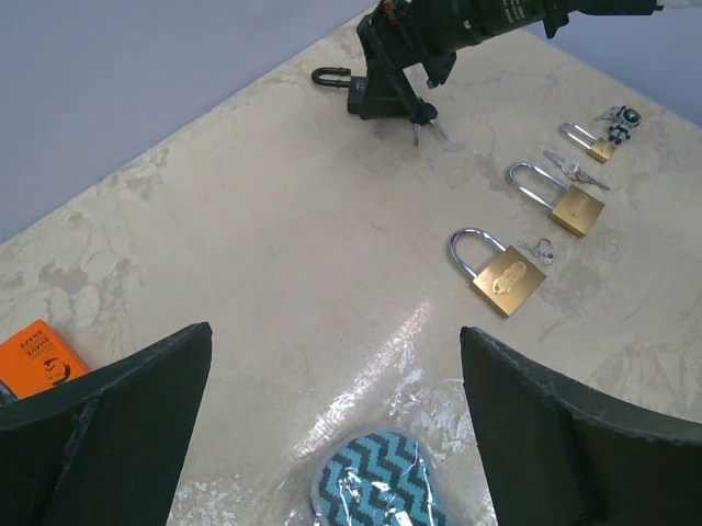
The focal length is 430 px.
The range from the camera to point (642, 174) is 21.4 inches.
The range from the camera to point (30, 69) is 13.9 inches.
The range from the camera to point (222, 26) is 18.6 inches.
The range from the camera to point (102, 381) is 3.7 inches.
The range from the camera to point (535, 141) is 21.8 inches.
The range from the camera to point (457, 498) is 13.9 inches.
